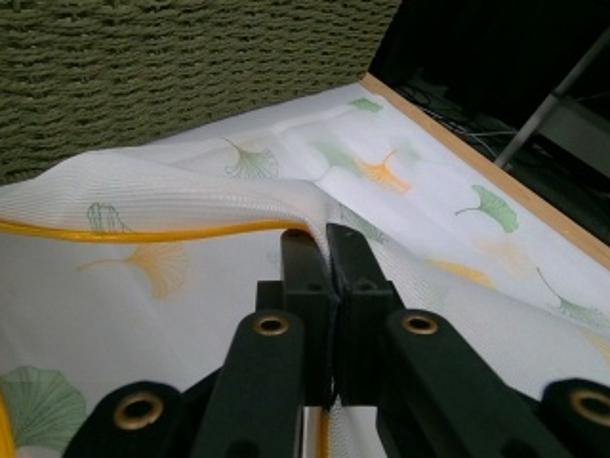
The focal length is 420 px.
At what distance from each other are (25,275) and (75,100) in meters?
0.11

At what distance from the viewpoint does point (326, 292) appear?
80 millimetres

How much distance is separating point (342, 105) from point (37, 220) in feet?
1.05

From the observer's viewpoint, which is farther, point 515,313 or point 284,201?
point 515,313

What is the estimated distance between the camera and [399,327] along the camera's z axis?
7.0 cm

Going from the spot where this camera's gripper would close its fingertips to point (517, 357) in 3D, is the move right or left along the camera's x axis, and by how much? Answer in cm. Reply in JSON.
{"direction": "right", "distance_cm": 12.7}

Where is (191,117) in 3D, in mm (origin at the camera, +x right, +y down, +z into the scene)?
(-91, -89, 326)

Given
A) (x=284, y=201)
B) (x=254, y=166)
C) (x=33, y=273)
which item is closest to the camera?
(x=284, y=201)

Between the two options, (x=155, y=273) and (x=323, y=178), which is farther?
(x=323, y=178)

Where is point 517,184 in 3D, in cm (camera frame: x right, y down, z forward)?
(21.5, -4.6, 43.1)

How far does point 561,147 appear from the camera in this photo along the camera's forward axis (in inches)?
60.31

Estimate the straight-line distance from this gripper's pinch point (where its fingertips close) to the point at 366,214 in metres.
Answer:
0.22

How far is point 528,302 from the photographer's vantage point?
32.6cm

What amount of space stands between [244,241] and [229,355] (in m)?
0.21

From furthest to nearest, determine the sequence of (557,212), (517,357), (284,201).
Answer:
(557,212)
(517,357)
(284,201)

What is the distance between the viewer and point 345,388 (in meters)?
0.08

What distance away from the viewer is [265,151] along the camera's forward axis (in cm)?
34.4

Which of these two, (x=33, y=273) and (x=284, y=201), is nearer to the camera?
(x=284, y=201)

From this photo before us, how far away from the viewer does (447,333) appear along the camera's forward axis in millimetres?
69

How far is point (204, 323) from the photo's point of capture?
0.746ft

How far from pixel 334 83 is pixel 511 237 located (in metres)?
0.23

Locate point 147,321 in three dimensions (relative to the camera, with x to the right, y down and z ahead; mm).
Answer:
(-84, 49, 217)

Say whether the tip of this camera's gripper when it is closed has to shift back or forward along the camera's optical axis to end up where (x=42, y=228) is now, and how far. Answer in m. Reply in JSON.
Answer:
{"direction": "forward", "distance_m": 0.065}

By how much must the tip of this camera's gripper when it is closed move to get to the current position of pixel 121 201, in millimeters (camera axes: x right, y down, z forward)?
(-74, -17, 44)

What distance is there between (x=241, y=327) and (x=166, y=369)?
156mm

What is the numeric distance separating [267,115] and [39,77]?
194mm

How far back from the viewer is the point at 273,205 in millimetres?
122
